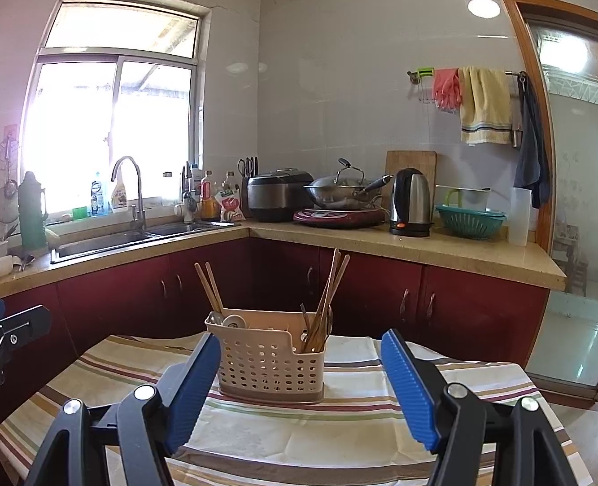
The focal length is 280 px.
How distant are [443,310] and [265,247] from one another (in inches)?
27.44

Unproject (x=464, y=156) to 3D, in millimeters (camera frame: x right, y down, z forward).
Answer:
(730, -399, 1020)

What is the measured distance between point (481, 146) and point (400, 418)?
1.133 m

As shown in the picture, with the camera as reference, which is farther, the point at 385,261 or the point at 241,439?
the point at 385,261

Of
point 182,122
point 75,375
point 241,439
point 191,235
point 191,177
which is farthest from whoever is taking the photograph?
point 182,122

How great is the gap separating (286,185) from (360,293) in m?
0.614

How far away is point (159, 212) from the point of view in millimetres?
1354

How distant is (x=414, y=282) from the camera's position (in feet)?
2.326

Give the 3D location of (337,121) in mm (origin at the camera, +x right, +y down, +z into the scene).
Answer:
(213, -681, 1419)

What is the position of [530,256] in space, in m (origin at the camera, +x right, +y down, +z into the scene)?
(0.695, 0.022, 0.609)

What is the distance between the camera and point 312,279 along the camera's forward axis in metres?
0.959

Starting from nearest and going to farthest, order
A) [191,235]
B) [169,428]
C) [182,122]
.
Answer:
1. [169,428]
2. [191,235]
3. [182,122]

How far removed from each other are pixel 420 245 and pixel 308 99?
121.8 cm

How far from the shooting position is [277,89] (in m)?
1.659

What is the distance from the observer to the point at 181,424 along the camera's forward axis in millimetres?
64

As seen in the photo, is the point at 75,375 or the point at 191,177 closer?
the point at 75,375

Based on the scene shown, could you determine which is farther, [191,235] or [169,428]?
[191,235]

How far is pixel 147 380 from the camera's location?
423 mm

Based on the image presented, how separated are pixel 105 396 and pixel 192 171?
1.266 m

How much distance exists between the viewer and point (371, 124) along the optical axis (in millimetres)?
1295

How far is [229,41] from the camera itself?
59.51 inches

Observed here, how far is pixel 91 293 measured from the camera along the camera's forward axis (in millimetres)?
641

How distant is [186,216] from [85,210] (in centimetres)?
55.9
